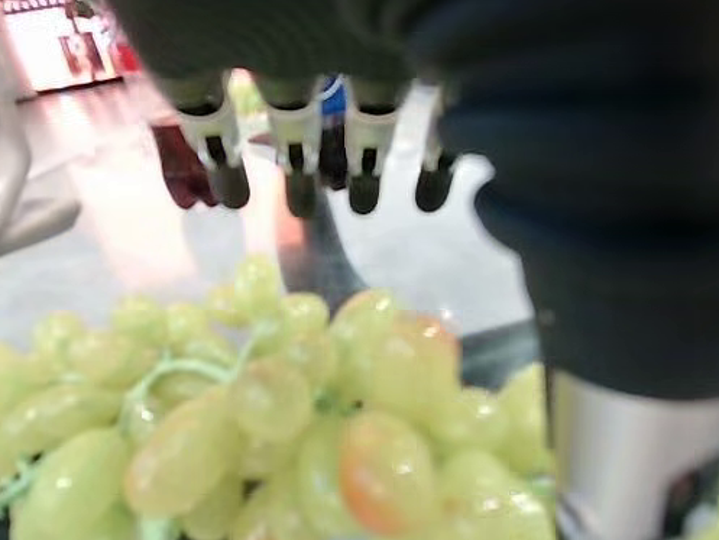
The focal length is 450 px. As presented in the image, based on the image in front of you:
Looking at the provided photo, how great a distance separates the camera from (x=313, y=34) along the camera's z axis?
0.252 ft

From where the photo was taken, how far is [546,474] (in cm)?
11.7

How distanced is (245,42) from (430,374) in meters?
0.089

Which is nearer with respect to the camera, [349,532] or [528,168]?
[528,168]

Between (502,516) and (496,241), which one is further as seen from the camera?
(502,516)

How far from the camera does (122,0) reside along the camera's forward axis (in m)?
0.074

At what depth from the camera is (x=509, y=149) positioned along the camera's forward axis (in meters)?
0.054

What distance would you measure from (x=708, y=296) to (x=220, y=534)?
5.18 inches

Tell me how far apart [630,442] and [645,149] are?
0.118 feet

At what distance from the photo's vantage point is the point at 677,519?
0.061 meters

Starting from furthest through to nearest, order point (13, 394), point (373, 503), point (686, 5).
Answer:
point (13, 394)
point (373, 503)
point (686, 5)

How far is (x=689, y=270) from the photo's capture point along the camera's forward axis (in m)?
0.046

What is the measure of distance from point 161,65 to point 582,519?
109mm

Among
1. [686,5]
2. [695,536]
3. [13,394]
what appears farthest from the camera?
[13,394]

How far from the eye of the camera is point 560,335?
0.057 m

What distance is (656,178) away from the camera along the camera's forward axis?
0.153ft

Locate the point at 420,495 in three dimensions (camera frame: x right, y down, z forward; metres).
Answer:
(0.013, 0.049, 0.093)

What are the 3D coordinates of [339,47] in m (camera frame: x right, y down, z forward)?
(-0.004, -0.037, 0.079)

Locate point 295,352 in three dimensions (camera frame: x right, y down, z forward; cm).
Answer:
(-2.0, 2.6, 13.7)

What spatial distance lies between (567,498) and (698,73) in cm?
5.9

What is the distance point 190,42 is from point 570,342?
78 mm

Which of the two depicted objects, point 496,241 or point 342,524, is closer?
point 496,241

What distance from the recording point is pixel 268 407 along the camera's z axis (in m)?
0.114
